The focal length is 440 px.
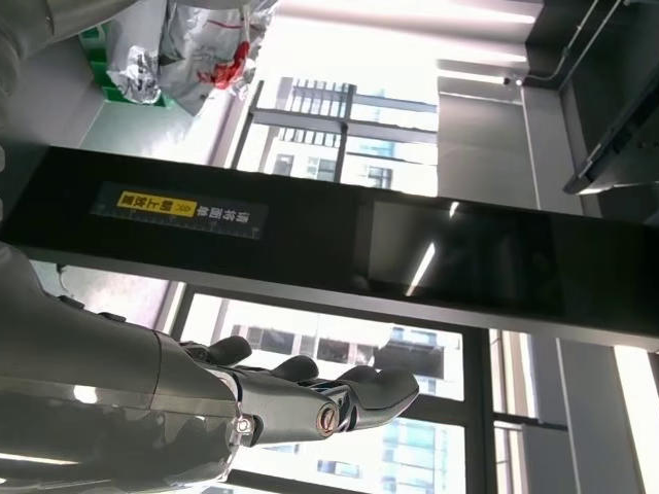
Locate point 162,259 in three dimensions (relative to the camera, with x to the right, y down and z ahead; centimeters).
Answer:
(-20.1, 1.5, 51.9)

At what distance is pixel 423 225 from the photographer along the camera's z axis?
559 millimetres

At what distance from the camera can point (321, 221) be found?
1.822 feet

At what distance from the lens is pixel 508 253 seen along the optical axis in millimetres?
549

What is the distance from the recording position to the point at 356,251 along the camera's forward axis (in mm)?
539

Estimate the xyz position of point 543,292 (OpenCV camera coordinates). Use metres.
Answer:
(0.246, 0.053, 0.528)

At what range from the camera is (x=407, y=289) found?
0.521 meters

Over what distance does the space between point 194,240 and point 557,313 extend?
0.432 meters

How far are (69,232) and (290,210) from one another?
0.277m

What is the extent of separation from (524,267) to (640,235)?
16.3 centimetres

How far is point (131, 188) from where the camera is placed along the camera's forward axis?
56.1 cm

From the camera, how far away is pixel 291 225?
1.805 ft

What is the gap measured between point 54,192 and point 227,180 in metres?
0.226

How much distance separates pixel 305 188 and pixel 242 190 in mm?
81

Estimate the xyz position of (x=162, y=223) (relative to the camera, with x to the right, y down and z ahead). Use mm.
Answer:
(-210, -29, 542)

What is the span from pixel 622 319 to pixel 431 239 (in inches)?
8.93

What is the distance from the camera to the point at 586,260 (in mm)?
550

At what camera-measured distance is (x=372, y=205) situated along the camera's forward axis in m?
0.569
